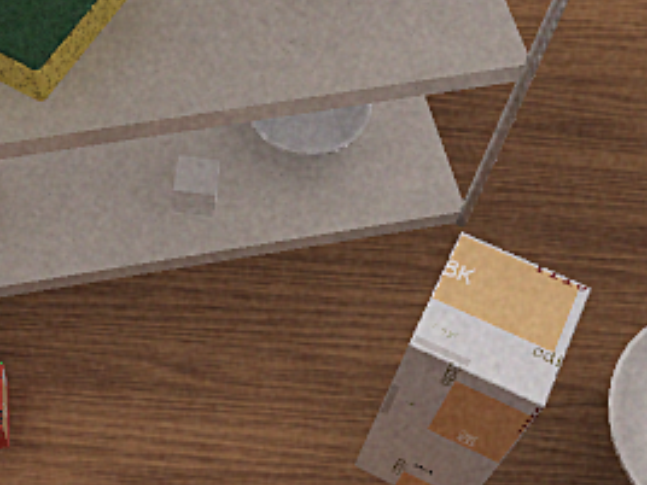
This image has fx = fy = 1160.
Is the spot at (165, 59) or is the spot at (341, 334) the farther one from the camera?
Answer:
the spot at (341, 334)
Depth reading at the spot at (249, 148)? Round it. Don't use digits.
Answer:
eighty-eight centimetres
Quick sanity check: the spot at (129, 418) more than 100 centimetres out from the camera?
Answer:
no
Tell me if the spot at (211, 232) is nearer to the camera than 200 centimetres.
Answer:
yes
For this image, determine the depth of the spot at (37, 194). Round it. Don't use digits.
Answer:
eighty-four centimetres
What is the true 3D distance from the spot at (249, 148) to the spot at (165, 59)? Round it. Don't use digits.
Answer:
nineteen centimetres
